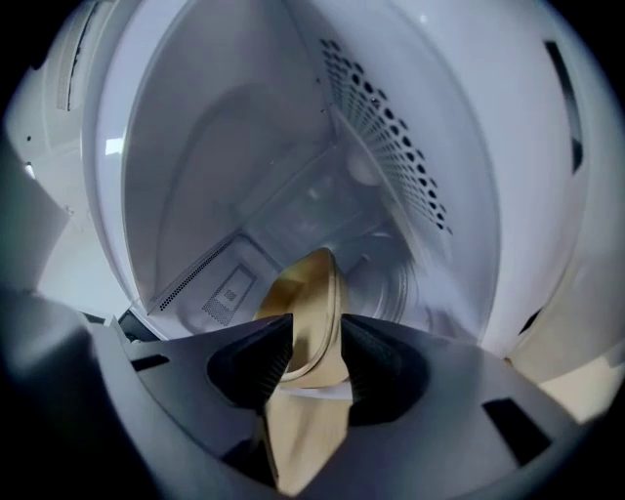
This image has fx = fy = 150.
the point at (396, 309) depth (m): 0.140
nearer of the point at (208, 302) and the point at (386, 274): point at (386, 274)
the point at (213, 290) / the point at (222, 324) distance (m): 0.070
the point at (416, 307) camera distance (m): 0.127
